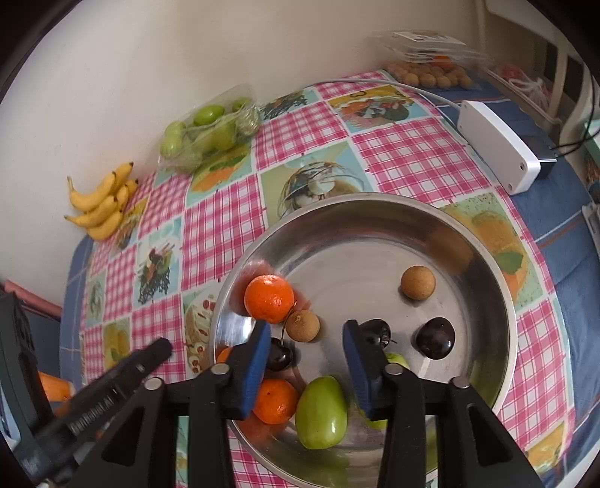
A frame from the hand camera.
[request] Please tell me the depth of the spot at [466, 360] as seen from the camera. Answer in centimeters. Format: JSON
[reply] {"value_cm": 13.3}
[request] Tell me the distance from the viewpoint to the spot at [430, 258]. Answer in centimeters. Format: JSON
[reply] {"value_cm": 16.9}
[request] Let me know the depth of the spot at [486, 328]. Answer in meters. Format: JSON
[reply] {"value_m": 0.126}
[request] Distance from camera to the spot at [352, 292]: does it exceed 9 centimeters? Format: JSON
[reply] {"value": true}
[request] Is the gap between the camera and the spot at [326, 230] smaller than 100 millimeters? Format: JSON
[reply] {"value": false}
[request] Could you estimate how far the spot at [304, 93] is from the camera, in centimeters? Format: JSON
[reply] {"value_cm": 32.6}
